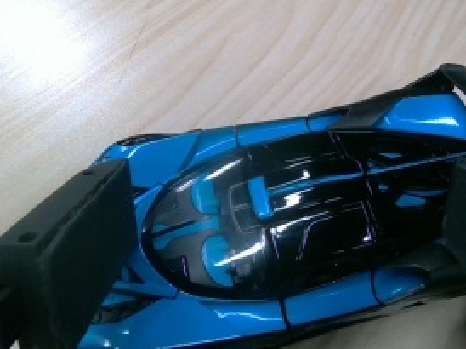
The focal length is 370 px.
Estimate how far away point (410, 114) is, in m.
0.119
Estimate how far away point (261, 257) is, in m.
0.090
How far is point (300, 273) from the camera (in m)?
0.090
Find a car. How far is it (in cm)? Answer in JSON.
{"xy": [289, 249], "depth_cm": 9.0}
